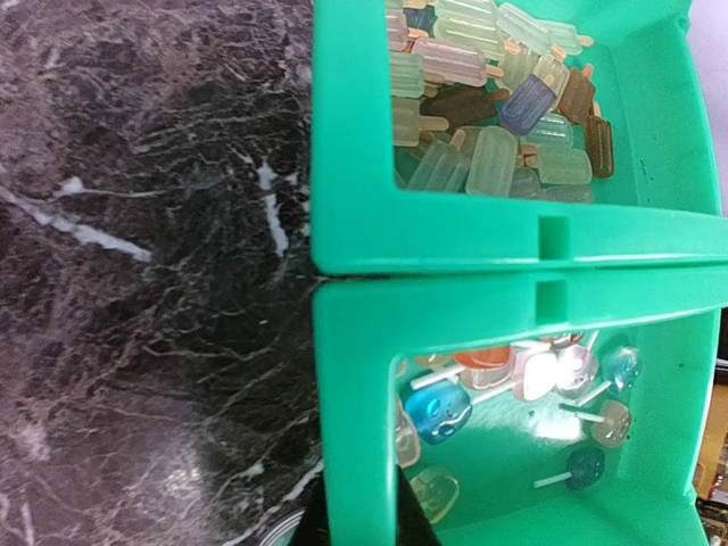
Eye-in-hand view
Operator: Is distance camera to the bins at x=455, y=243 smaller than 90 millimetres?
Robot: Yes.
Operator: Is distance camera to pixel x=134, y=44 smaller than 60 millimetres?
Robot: No.
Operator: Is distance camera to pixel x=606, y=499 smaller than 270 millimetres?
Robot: Yes.
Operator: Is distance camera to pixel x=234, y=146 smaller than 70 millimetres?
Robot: No.
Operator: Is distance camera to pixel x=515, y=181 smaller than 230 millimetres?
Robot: Yes.
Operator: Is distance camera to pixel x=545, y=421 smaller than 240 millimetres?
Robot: Yes.
